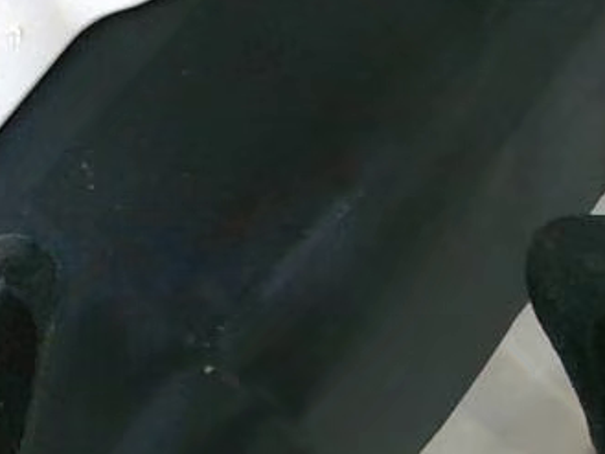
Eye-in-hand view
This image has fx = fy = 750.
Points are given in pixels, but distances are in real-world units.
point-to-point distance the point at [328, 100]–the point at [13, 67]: 87 millimetres.
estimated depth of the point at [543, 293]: 98 millimetres.
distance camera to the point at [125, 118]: 206 millimetres.
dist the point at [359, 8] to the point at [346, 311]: 83 millimetres.
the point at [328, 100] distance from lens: 198 millimetres.
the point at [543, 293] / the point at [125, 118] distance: 139 millimetres.
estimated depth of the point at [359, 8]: 207 millimetres.
